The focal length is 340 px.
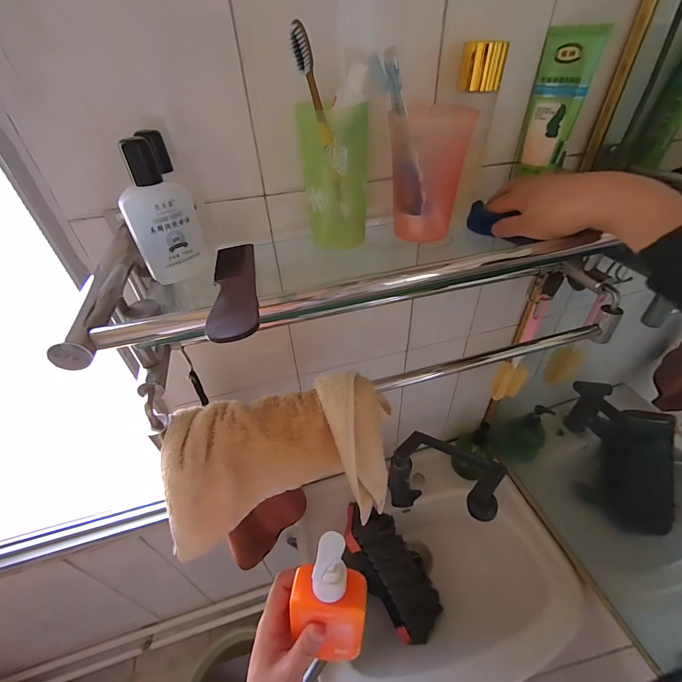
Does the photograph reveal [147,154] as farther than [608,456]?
No

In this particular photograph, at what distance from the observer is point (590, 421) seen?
855 mm

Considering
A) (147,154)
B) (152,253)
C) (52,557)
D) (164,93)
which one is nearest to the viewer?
(147,154)

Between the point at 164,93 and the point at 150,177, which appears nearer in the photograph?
the point at 150,177

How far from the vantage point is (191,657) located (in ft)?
3.955

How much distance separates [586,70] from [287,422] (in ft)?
1.573

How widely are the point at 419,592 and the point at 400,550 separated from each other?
0.085 metres

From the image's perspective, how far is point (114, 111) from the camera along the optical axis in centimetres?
32.7

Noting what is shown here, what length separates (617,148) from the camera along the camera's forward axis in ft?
1.360

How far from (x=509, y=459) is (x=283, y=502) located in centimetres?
51.7

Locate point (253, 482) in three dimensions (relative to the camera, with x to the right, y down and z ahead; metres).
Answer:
(-0.103, 0.165, 0.401)

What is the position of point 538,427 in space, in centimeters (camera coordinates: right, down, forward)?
(46.1, 20.0, 78.7)

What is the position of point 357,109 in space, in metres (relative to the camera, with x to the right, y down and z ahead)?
(0.015, -0.211, 0.303)

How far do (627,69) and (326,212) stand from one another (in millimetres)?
391

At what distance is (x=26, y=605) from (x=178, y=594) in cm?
44.0

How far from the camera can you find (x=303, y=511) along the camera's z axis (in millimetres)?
684

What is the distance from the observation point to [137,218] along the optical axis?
0.290 m

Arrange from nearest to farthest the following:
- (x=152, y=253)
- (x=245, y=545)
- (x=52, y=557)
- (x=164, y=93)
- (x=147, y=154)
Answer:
(x=147, y=154) → (x=152, y=253) → (x=164, y=93) → (x=245, y=545) → (x=52, y=557)

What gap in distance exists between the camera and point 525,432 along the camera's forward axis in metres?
0.782

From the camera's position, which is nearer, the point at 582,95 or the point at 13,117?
the point at 13,117

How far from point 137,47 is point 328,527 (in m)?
0.776

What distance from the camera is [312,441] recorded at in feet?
1.227

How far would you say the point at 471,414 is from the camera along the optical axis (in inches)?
32.04
